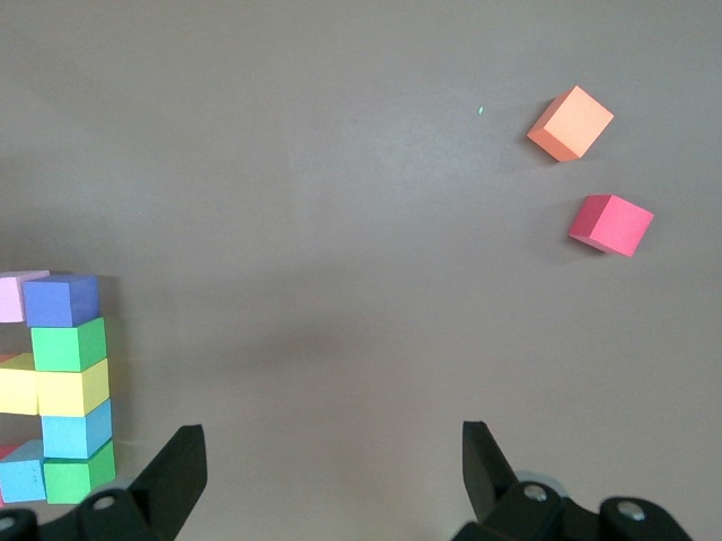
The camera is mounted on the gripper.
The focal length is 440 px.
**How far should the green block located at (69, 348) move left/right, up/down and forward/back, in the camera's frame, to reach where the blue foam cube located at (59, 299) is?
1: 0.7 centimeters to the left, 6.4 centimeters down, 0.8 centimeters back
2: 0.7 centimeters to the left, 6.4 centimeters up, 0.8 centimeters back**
2

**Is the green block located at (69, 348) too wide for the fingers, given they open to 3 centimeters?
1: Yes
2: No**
1

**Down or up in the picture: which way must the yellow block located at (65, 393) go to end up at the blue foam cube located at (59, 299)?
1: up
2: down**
1

